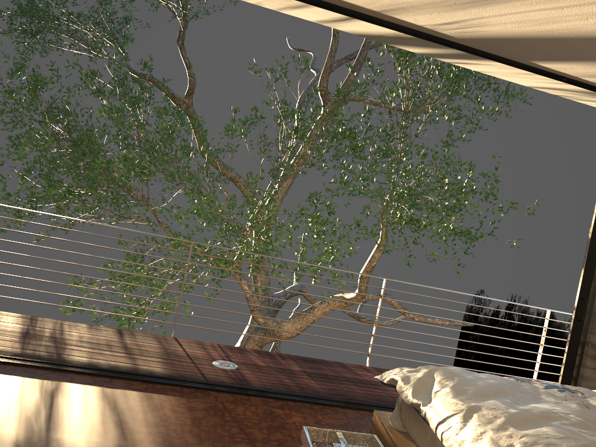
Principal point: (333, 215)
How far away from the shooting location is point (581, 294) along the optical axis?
367cm

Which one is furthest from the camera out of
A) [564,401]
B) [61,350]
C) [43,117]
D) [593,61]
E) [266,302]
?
[266,302]

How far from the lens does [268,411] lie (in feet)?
9.85

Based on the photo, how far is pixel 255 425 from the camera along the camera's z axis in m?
2.78

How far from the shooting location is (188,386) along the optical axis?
3.10 meters

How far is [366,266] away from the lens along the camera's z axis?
9.76m

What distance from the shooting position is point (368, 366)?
4380 mm

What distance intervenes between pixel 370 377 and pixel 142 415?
197 centimetres

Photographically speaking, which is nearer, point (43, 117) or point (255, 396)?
point (255, 396)

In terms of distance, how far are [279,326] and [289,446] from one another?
8612 millimetres

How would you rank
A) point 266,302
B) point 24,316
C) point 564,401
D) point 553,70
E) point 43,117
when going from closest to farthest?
point 564,401, point 553,70, point 24,316, point 43,117, point 266,302

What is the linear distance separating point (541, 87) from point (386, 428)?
3092mm

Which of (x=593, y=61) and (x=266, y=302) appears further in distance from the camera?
(x=266, y=302)

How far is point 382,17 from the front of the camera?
3.23 metres

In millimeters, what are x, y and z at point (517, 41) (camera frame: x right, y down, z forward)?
(1068, -1015, 2987)

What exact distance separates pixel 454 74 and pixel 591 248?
4.88 metres

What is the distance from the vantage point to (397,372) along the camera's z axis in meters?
2.53

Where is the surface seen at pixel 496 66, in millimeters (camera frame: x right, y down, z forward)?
(1215, -1113, 3837)

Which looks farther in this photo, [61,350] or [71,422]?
[61,350]

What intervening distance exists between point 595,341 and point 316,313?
25.4 feet

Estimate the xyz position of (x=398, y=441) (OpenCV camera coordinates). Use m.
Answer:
(0.29, 1.01, 2.29)

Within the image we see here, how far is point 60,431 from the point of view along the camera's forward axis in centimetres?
229

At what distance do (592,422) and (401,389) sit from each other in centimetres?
79
